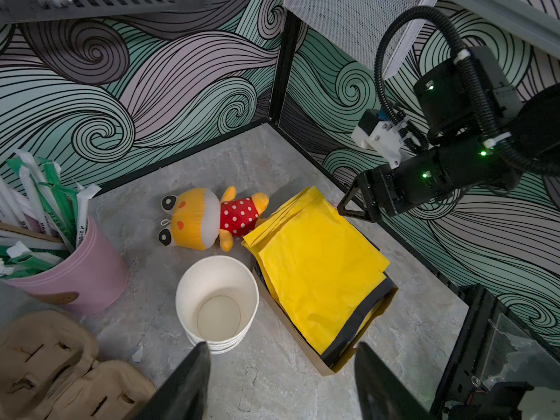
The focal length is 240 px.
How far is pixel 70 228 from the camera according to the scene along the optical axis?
0.319 meters

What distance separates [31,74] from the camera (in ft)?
1.169

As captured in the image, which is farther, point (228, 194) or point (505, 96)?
point (228, 194)

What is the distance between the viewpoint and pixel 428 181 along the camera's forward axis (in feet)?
0.935

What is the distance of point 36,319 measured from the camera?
0.302m

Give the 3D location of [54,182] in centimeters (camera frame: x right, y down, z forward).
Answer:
(-27.2, -3.1, 28.5)

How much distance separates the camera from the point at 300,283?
43.2cm

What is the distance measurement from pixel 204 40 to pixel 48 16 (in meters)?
0.328

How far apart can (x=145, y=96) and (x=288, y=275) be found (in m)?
0.447

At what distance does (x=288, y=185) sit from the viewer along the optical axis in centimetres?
62.5

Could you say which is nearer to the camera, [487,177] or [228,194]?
[487,177]

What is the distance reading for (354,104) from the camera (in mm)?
606

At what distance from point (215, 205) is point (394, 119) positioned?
1.088 feet

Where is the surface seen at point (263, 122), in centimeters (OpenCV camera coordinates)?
(-5.4, -26.6, 78.1)

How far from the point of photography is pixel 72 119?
1.402 ft

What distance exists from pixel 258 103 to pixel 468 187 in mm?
623

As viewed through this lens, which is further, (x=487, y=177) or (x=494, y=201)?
(x=494, y=201)

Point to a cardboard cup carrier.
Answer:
[42,366]
